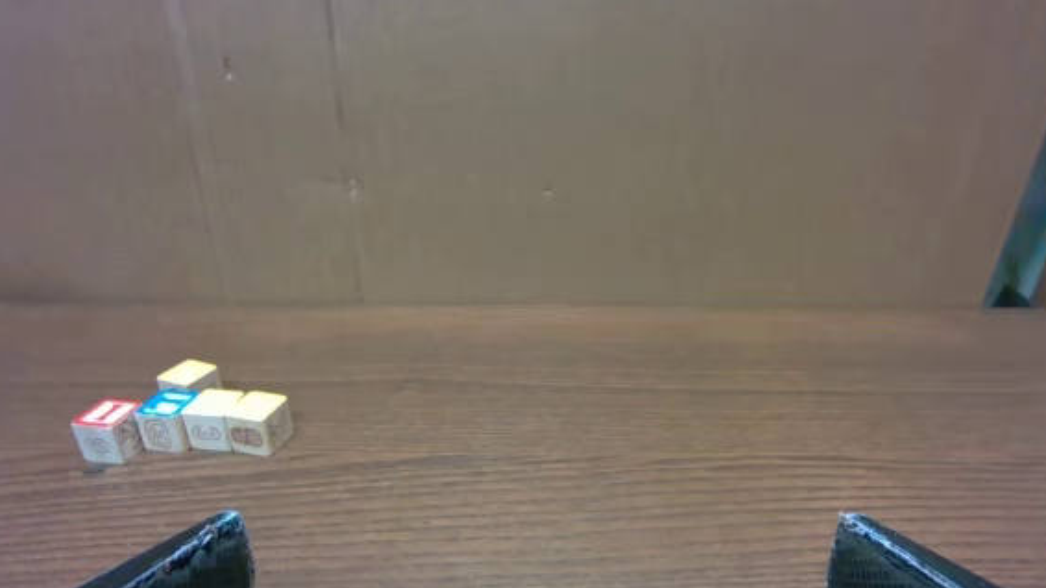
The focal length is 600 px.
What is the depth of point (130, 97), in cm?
55.0
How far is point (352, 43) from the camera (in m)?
0.531
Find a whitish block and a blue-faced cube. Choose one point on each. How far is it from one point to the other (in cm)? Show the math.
Whitish block: at (104, 429), depth ≈ 38.4 cm
Blue-faced cube: at (161, 413), depth ≈ 39.7 cm
Offset in the image plane ≈ 3.1 cm
Depth offset = 39.7 - 38.4 = 1.3 cm
Straight-line distance = √(offset in the image plane² + depth offset²) = √(3.1² + 1.3²) = 3.4 cm
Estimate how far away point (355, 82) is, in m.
0.545
